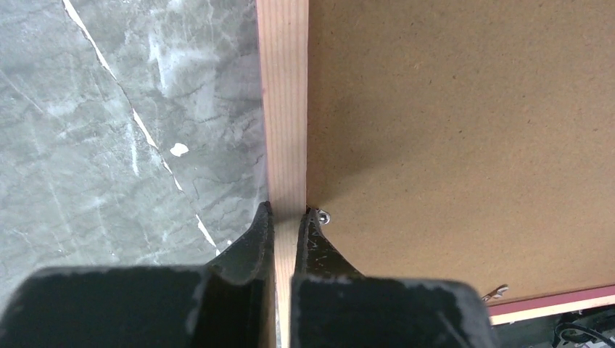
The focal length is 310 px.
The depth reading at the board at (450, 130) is 5.5 inches.
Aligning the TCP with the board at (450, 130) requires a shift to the right.
